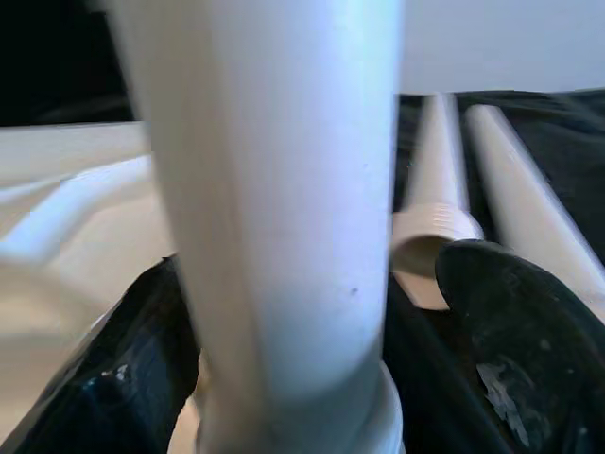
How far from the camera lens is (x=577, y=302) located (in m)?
0.063

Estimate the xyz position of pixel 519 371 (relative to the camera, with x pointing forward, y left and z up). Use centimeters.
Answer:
(6.6, -3.8, -2.6)

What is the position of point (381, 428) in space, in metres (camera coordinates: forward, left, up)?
(0.064, -0.013, -0.035)

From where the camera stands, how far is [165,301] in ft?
0.222

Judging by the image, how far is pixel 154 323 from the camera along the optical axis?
0.064m

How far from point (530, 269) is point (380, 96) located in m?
0.044

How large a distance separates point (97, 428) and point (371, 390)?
0.043 metres

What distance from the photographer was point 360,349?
60 mm

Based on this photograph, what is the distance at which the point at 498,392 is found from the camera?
0.070 metres

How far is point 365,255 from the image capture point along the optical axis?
2.19 inches

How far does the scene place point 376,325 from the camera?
0.062 metres

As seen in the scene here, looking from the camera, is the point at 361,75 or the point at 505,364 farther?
the point at 505,364

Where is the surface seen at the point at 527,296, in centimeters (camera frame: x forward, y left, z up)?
(6.7, -4.0, -1.3)

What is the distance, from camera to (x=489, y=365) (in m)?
0.073

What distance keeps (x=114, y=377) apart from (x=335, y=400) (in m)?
0.034

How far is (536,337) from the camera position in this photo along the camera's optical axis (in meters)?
0.064

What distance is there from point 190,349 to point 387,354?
36mm

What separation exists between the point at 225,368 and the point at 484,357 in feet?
0.164
